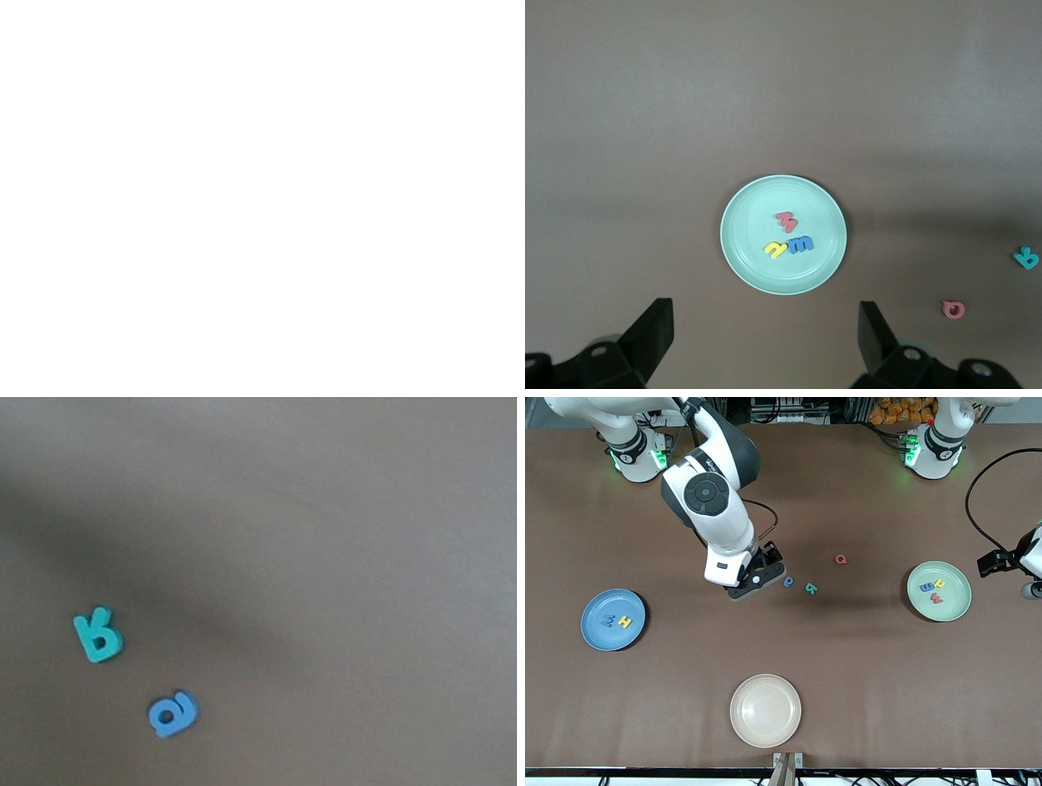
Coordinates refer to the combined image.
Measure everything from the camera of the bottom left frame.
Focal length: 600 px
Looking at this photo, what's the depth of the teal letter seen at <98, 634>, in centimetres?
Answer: 41.6
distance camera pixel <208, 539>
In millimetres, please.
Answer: 406
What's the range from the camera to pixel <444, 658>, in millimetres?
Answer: 385
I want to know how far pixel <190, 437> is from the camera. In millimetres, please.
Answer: 403
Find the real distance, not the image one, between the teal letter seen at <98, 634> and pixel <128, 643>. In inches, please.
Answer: 0.8
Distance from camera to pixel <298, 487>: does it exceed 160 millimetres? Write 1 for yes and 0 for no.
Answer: 1
